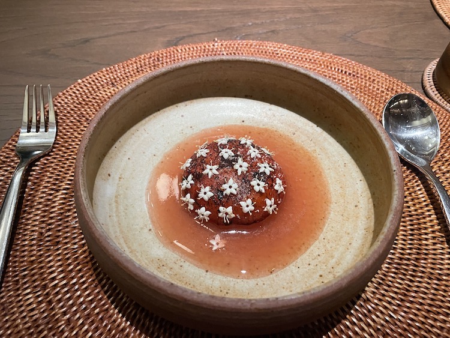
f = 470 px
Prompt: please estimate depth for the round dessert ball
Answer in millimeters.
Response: 316 mm

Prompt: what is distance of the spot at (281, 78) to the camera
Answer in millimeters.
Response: 362 mm

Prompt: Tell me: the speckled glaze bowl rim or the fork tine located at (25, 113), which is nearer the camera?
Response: the speckled glaze bowl rim

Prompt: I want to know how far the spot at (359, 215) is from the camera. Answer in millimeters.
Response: 313 mm

